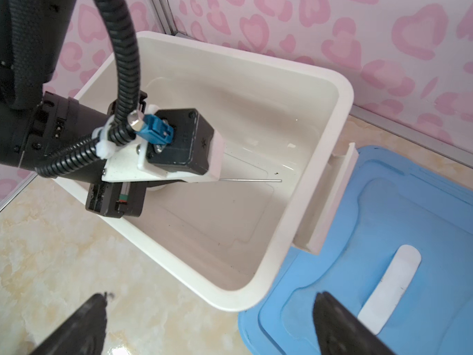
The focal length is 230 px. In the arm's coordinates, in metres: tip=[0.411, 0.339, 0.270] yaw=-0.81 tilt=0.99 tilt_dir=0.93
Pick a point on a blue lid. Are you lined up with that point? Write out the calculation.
Blue lid: pixel (462, 328)
Where the gripper would land if lowered vertically: (236, 307)
Gap right in the picture ≈ 0.221 m
Gap up in the picture ≈ -0.021 m
Picture right, in the arm's axes = (cos(yaw), sin(yaw)) = (cos(-0.81), sin(-0.81)) = (0.689, -0.724)
Picture up, in the arm's axes = (-sin(yaw), cos(yaw)) = (0.724, 0.689)
Move = gap right * picture right + gap up * picture up = 0.221 * (0.689, -0.724) + (-0.021) * (0.724, 0.689) = (0.137, -0.174) m
Target = tip + move = (0.411, 0.339) + (0.137, -0.174) = (0.548, 0.165) m
Length of the move = sqrt(0.137^2 + (-0.174)^2) = 0.221 m
Lined up (within 0.02 m)? 0.221 >= 0.02, so no
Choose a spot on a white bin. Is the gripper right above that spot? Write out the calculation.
White bin: pixel (218, 232)
Where the gripper would land if lowered vertically: (236, 307)
Gap right in the picture ≈ -0.046 m
Gap up in the picture ≈ 0.099 m
Picture right, in the arm's axes = (cos(yaw), sin(yaw)) = (cos(-0.81), sin(-0.81)) = (0.689, -0.724)
Picture up, in the arm's axes = (-sin(yaw), cos(yaw)) = (0.724, 0.689)
Move = gap right * picture right + gap up * picture up = -0.046 * (0.689, -0.724) + 0.099 * (0.724, 0.689) = (0.040, 0.102) m
Target = tip + move = (0.411, 0.339) + (0.040, 0.102) = (0.451, 0.441) m
Length of the move = sqrt(0.040^2 + 0.102^2) = 0.110 m
Lined up (within 0.02 m)? 0.110 >= 0.02, so no
